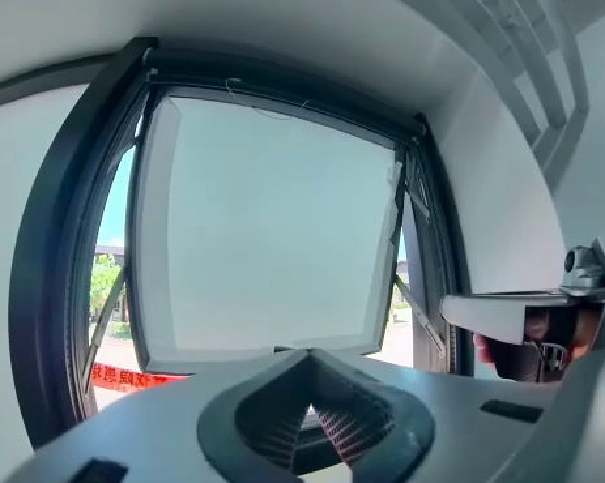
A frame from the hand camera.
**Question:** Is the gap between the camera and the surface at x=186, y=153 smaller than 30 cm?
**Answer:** No

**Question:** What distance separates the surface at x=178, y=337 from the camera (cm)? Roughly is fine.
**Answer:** Looks like 47 cm.

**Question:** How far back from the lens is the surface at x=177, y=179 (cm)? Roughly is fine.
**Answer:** Approximately 45 cm.

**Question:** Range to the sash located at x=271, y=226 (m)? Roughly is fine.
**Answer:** I'd say 0.54 m.

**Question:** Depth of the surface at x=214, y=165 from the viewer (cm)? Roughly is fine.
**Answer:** The camera is 48 cm from the surface at x=214, y=165.

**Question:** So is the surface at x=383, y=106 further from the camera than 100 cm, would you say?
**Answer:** No

